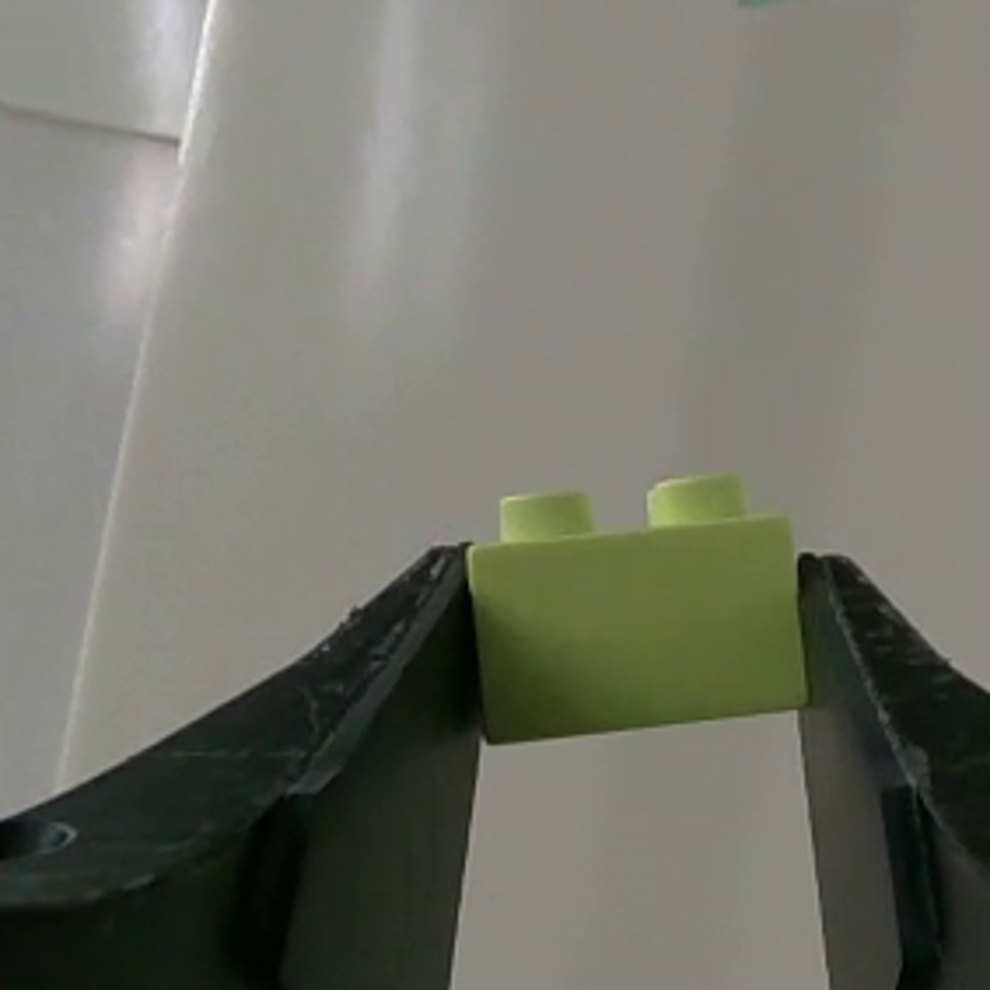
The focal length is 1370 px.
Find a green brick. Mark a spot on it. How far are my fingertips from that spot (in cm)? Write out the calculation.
Where the fingertips would meet: pixel (638, 582), depth ≈ 14.9 cm
Green brick: pixel (655, 624), depth ≈ 13.4 cm
Ahead = object depth − fingertip depth = 13.4 − 14.9 = -1.5 cm
Right of the fingertips ≈ 0.2 cm
Down from the fingertips ≈ 0.3 cm
Total distance = √(ahead² + right² + down²) = √((-1.5)² + 0.2² + 0.3²) = 1.5 cm
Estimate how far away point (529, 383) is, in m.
0.644
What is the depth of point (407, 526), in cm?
64.4
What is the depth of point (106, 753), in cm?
64.7
